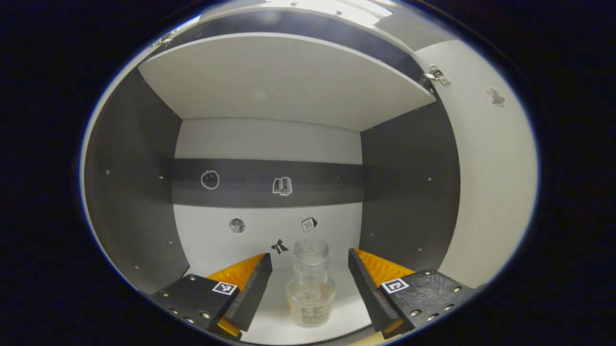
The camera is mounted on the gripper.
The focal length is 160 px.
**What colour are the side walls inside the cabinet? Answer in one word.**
Black

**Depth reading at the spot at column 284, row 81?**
21 centimeters

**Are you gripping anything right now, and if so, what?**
No, the gripper is open

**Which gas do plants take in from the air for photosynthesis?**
Carbon dioxide

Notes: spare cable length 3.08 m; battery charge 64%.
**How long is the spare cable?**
3.08 m

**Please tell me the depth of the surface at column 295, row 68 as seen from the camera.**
18 centimeters

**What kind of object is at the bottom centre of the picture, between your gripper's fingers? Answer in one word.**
Jar

